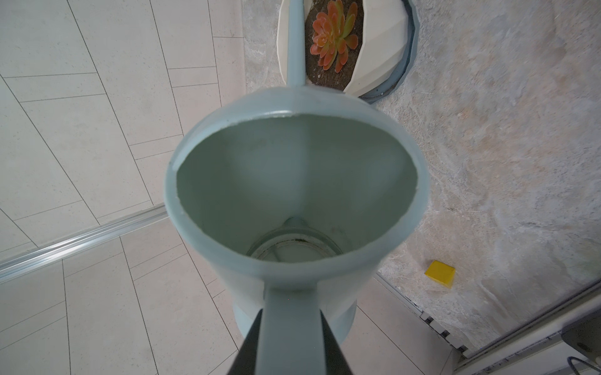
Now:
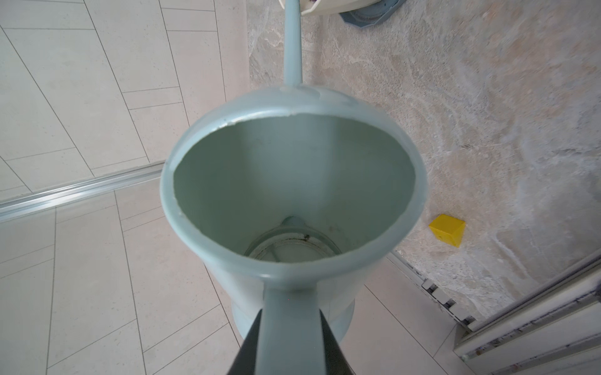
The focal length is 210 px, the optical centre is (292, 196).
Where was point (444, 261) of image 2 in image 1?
[438, 299]
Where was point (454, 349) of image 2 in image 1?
[453, 373]
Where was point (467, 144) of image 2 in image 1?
[452, 207]
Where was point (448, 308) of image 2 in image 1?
[444, 337]
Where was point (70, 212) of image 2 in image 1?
[78, 264]
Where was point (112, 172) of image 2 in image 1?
[117, 219]
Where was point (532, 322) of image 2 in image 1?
[516, 354]
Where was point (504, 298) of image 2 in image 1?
[491, 333]
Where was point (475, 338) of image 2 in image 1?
[470, 365]
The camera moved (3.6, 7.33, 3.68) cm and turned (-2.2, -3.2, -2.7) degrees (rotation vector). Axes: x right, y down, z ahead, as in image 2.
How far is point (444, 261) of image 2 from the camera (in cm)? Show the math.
Match in image 1: (438, 299)
Lens distortion: small, but non-square pixels can throw off triangulation
Depth ≈ 31.9 cm
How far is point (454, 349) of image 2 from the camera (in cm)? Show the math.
Match in image 1: (453, 373)
Lens distortion: small, but non-square pixels can throw off triangulation
Depth ≈ 33.6 cm
